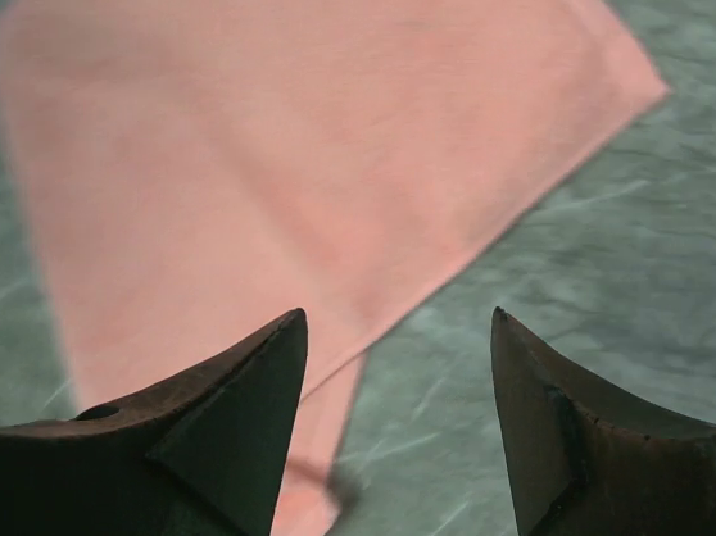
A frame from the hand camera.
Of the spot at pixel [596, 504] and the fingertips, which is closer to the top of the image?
The fingertips.
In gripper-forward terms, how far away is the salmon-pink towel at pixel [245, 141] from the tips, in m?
~0.121 m.
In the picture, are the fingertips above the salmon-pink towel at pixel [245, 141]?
Nope.
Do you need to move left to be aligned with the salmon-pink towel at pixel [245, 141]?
Yep.
